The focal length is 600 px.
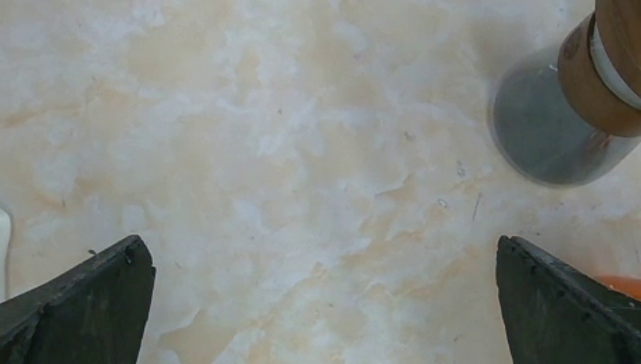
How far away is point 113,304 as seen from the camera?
0.397ft

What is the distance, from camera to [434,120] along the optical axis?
38.6 centimetres

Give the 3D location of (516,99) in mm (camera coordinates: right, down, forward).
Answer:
(130, -55, 395)

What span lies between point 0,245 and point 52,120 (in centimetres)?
7.9

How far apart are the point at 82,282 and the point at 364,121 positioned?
0.284 metres

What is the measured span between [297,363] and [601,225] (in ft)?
0.689

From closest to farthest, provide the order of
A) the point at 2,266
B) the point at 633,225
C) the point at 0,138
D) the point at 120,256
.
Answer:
the point at 120,256
the point at 2,266
the point at 0,138
the point at 633,225

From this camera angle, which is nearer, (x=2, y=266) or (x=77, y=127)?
(x=2, y=266)

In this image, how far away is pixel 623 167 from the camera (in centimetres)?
39.3

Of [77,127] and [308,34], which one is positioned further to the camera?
[308,34]

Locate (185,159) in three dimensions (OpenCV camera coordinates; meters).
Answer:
(-0.081, -0.014, 0.361)

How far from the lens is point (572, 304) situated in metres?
0.104

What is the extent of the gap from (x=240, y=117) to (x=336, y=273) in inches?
4.39

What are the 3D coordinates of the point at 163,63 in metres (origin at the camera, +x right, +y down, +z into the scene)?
(-0.099, -0.074, 0.374)

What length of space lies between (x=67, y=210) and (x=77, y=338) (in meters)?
0.263

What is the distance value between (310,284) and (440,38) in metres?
0.185

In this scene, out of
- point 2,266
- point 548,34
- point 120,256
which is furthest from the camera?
point 548,34

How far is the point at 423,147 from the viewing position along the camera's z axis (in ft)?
1.246

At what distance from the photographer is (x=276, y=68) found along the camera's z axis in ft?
1.254

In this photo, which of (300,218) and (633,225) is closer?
(300,218)

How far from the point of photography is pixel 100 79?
36.7 cm

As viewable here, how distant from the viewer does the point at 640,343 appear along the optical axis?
0.083 meters

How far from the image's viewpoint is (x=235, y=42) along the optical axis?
384mm
